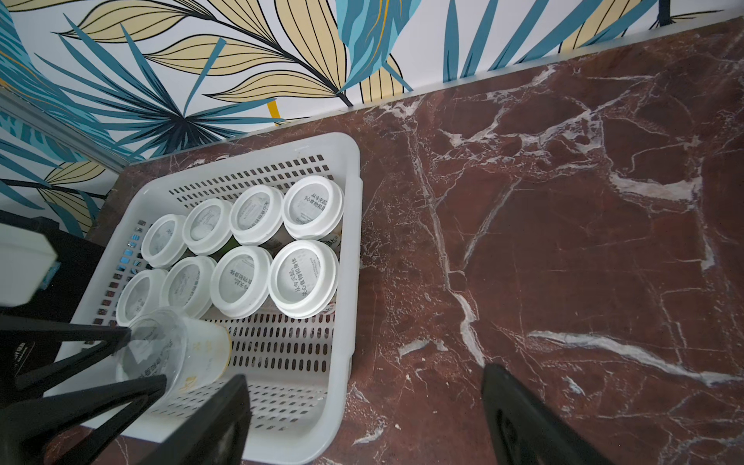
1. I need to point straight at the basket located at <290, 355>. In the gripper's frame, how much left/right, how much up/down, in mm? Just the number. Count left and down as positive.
[89, 170]
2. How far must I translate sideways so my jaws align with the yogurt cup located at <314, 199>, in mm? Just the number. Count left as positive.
59
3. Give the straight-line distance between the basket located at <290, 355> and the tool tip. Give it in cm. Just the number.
24.1
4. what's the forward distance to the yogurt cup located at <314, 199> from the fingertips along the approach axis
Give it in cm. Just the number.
20.5
